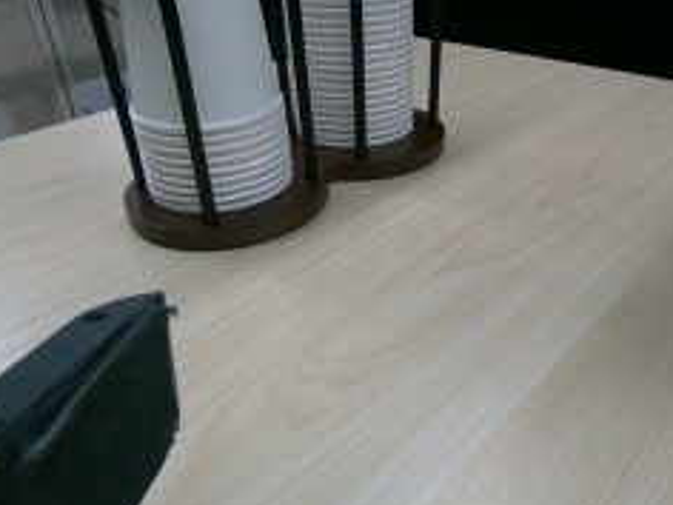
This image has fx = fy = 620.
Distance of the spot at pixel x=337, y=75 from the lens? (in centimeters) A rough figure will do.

In camera coordinates, the spot at pixel x=337, y=75 has a depth of 35 cm.

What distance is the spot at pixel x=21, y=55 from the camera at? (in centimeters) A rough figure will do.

The estimated depth of the spot at pixel x=21, y=55 from the camera is 154 cm.

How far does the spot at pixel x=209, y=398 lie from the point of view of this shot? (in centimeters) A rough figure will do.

From where the picture was taken, the spot at pixel x=209, y=398 is about 22 cm away.

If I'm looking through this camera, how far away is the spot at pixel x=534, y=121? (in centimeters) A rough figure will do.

The estimated depth of the spot at pixel x=534, y=121 from the camera is 43 cm.

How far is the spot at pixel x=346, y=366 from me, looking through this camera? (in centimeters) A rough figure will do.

Looking through the camera, the spot at pixel x=346, y=366 is about 23 cm away.

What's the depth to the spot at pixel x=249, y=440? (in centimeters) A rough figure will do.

The camera is separated from the spot at pixel x=249, y=440 by 20 cm.

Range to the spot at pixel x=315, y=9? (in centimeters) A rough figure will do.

The estimated depth of the spot at pixel x=315, y=9 from the camera is 33 cm.

